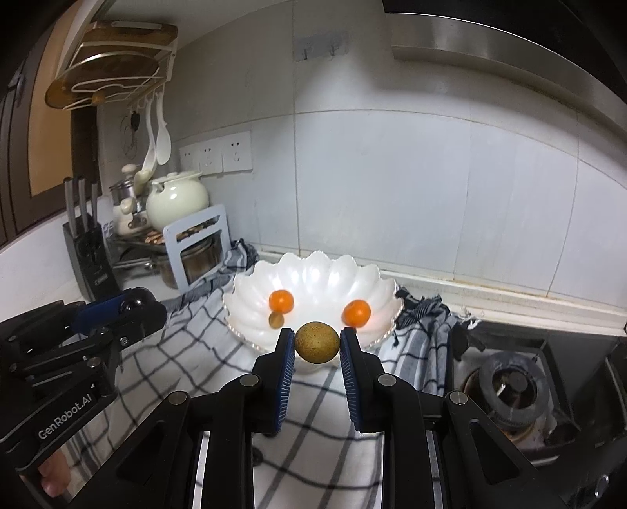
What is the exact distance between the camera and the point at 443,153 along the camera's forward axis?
343 millimetres

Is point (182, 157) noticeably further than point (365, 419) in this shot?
Yes

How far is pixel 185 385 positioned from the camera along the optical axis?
0.278m

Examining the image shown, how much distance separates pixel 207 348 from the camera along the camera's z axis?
35.1cm

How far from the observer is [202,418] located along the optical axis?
6.2 centimetres

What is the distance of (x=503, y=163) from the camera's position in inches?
11.83

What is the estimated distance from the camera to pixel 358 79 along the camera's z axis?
0.332 m

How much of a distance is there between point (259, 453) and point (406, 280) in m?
0.400

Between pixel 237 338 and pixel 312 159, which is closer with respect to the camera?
pixel 237 338

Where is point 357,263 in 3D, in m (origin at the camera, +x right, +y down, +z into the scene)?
(0.086, -0.013, 0.508)

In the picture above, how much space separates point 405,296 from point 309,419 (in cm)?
28.7

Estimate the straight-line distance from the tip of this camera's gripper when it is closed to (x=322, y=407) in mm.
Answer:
192

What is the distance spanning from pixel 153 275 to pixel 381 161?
2.123 ft

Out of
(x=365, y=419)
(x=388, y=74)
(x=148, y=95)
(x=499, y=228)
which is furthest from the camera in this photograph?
(x=148, y=95)

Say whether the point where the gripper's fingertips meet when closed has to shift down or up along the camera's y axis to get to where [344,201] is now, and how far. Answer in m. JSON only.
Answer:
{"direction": "up", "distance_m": 0.170}

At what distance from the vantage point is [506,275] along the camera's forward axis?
384 millimetres

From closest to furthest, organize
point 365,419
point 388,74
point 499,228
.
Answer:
point 365,419 < point 388,74 < point 499,228

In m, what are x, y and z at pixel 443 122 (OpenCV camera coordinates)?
(0.216, -0.252, 0.316)

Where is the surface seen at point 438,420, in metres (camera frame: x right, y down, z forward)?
(0.040, 0.050, 0.060)

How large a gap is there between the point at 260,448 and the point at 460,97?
589mm

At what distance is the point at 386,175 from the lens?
403 millimetres

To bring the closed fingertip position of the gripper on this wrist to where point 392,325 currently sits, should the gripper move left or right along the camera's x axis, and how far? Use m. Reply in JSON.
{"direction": "right", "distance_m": 0.097}

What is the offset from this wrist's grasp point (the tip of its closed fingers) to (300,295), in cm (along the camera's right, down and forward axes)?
(-3.3, 1.4, 33.8)

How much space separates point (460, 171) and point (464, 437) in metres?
0.426

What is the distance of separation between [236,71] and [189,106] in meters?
0.176

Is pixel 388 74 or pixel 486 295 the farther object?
pixel 486 295

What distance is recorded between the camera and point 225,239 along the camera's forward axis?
563 mm
